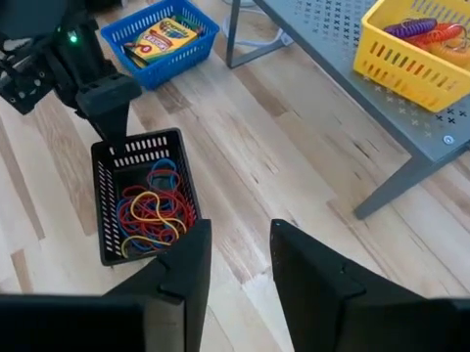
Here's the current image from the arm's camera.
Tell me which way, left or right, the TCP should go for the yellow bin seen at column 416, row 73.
right
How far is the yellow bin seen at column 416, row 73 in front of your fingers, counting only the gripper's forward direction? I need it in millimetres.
193 mm
